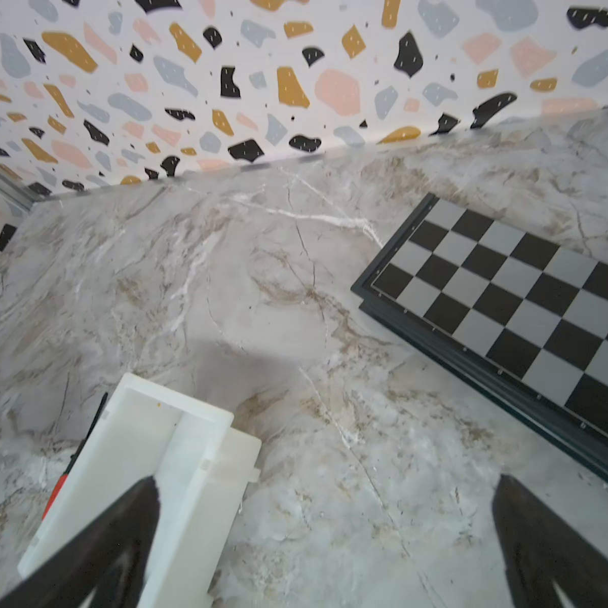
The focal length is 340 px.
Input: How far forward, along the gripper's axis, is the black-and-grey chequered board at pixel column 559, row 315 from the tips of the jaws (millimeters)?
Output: The approach depth from the fingertips to the black-and-grey chequered board at pixel column 559, row 315 is about 158 mm.
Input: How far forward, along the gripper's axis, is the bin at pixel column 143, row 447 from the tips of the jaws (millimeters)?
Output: The approach depth from the fingertips to the bin at pixel column 143, row 447 is about 165 mm.
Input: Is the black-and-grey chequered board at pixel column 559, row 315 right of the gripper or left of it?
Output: Relative to my fingers, the black-and-grey chequered board at pixel column 559, row 315 is on my right.
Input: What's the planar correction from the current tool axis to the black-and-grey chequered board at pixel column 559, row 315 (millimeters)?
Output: To center the black-and-grey chequered board at pixel column 559, row 315 on the tool axis, the gripper moves 168 mm right and 32 mm down.
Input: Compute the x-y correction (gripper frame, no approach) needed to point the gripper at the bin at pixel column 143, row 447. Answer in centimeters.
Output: The in-plane displacement from the gripper axis to the bin at pixel column 143, row 447 amounts to 17 cm left and 17 cm down.
